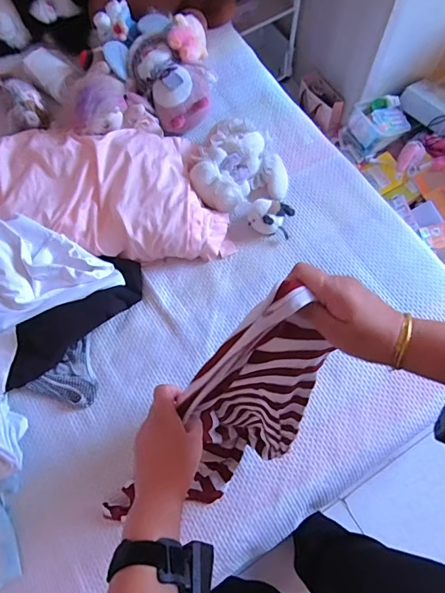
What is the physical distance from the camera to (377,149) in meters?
1.615

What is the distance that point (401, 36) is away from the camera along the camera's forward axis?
1.408 meters

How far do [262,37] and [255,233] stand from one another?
1286 millimetres

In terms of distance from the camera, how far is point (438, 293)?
0.960 meters

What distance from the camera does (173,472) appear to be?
442 millimetres

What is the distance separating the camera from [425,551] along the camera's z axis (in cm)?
122.4

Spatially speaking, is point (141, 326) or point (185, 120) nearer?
point (141, 326)

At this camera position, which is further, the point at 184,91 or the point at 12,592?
the point at 184,91

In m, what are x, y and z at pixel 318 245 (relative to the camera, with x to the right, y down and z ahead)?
(0.231, -0.124, 1.009)

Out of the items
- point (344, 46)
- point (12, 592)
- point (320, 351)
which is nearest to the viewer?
point (320, 351)

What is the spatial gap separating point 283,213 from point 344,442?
0.527 metres

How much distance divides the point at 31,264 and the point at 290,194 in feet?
2.067

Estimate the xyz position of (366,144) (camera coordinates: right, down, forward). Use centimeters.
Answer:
(55.6, -58.6, 162.0)

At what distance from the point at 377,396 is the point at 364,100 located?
1.216 m

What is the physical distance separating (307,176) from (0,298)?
0.772 m

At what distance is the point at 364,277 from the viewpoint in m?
0.987

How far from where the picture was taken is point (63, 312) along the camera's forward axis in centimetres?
88.6

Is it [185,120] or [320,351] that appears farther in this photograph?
[185,120]

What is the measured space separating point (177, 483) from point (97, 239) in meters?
0.653

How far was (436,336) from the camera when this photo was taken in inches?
13.89

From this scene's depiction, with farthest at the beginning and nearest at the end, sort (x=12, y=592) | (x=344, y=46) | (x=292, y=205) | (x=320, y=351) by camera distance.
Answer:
(x=344, y=46), (x=292, y=205), (x=12, y=592), (x=320, y=351)

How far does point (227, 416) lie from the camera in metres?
0.605

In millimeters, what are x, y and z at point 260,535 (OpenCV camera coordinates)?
(74, 468, 820)
